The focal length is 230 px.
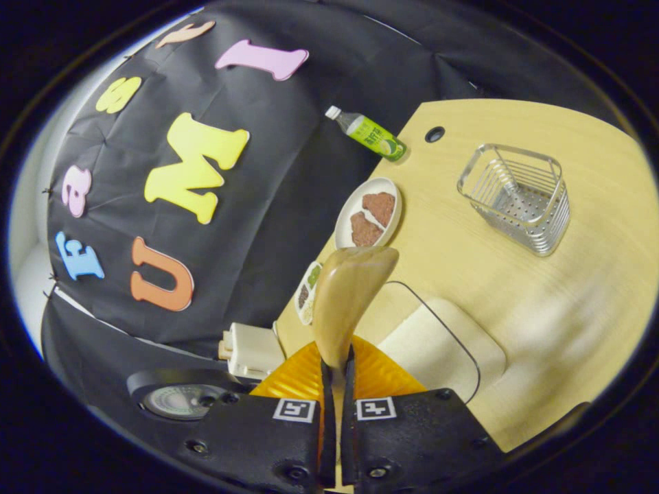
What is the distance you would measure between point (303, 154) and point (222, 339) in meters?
0.88

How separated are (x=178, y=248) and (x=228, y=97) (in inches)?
22.72

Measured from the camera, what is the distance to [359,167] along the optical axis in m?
0.62

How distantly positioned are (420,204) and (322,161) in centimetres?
34.9

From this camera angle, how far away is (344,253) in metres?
0.10

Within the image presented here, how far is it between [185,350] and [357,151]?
1157 mm

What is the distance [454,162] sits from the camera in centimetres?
32.9

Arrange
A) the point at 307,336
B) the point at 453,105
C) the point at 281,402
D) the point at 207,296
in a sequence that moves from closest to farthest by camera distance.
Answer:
1. the point at 281,402
2. the point at 453,105
3. the point at 307,336
4. the point at 207,296

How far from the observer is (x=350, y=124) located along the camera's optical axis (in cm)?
37.6

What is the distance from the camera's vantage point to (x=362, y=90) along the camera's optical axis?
496mm

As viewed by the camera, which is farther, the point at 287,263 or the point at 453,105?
the point at 287,263

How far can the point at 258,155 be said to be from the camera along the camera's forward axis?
0.56m

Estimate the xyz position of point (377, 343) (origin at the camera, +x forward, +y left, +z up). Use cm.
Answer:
(33.9, -8.3, -18.8)

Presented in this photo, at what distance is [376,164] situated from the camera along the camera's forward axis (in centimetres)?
62.6

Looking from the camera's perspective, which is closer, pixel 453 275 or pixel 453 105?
pixel 453 275

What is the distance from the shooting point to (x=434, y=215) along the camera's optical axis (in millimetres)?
343

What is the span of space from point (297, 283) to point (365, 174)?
478mm

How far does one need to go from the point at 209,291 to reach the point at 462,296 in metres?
0.78

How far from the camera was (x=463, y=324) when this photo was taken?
0.22 meters

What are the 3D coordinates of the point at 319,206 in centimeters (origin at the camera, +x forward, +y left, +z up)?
(66.3, 3.1, 13.9)

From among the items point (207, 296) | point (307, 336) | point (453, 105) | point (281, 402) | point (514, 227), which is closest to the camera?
point (281, 402)

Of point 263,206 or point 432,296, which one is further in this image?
point 263,206

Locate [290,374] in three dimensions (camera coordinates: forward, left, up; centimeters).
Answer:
(9.2, 2.0, -7.3)
